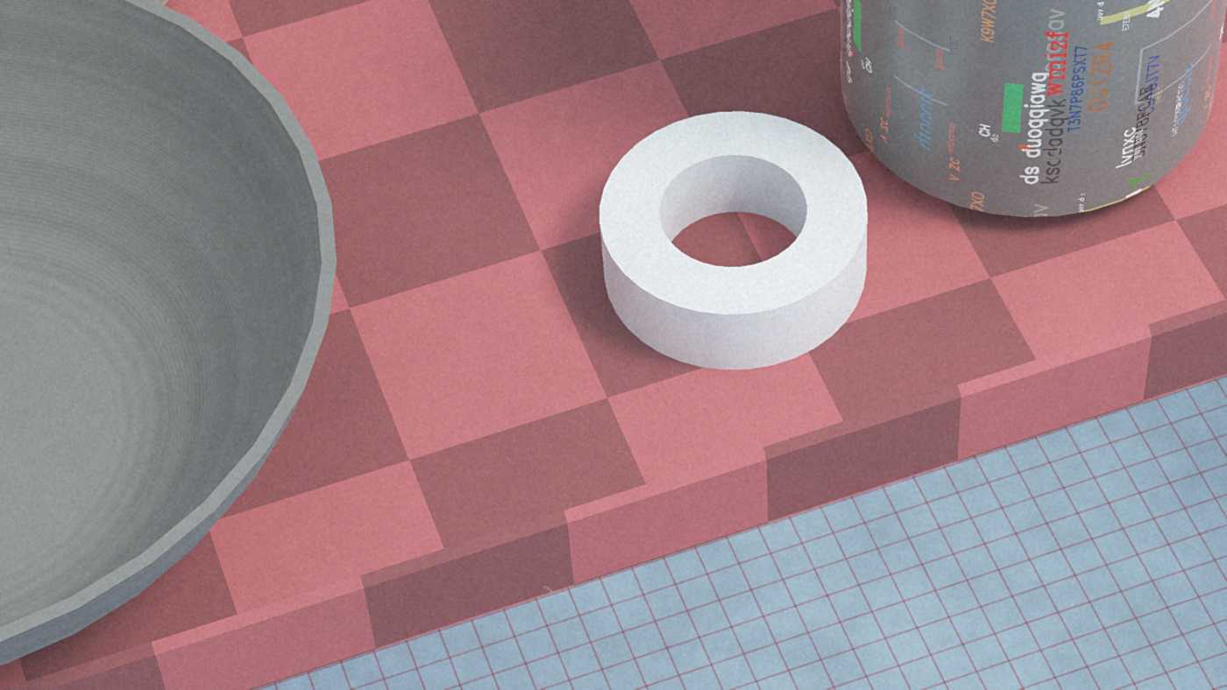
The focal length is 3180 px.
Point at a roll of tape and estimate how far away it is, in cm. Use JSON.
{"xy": [734, 299], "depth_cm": 67.1}
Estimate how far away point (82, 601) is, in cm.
58.7
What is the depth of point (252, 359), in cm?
66.1
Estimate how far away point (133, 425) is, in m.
0.676
